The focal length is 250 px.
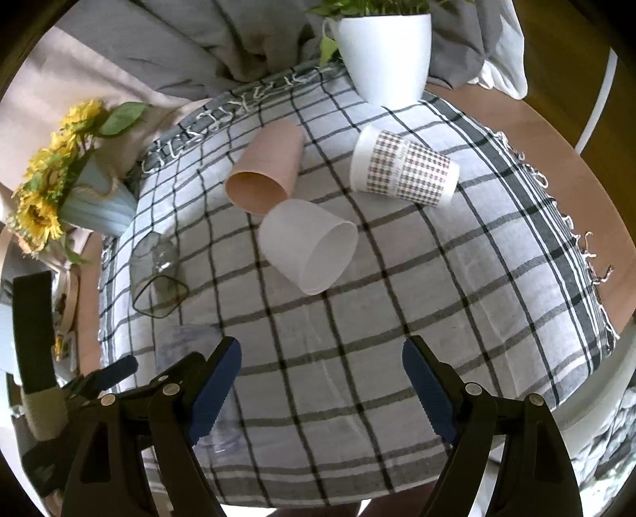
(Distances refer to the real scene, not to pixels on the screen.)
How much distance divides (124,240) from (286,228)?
39.5cm

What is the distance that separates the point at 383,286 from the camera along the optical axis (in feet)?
0.69

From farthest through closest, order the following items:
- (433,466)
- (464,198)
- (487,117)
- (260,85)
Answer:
(260,85) > (487,117) > (464,198) > (433,466)

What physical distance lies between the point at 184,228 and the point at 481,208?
0.37 m

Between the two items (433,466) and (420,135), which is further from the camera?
(420,135)

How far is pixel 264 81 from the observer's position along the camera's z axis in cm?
34.6

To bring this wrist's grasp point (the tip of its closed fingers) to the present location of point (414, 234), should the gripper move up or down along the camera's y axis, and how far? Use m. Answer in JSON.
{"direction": "up", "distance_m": 0.073}

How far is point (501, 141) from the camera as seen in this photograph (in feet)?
0.73

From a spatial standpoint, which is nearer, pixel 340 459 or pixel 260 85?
pixel 340 459

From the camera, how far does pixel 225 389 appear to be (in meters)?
0.09

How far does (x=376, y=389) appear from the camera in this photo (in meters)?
0.18

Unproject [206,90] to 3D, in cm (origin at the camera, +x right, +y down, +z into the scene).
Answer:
(-23.3, -37.1, 35.1)

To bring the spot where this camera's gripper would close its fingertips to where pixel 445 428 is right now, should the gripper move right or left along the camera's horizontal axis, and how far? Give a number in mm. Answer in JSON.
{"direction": "right", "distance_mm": 40}

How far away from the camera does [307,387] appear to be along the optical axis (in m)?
0.20

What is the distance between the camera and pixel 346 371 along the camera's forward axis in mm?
194

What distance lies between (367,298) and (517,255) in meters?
0.16

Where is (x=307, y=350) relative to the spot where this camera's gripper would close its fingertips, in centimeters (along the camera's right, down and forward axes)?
(-1.3, 3.2, 8.0)

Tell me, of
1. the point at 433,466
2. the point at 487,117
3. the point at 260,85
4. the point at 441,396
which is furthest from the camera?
the point at 260,85

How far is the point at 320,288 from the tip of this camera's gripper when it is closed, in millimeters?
87

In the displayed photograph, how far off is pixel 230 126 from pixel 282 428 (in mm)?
471

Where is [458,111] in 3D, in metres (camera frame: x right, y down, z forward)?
(0.196, -0.231, 0.251)

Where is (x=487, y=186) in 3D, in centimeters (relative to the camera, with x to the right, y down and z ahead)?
(18.4, -9.7, 21.4)

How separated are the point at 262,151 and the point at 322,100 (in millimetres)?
208

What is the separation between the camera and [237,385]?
213mm

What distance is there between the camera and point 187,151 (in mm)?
392

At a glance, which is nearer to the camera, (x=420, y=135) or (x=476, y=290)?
(x=476, y=290)

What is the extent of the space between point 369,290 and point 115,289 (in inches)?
16.59
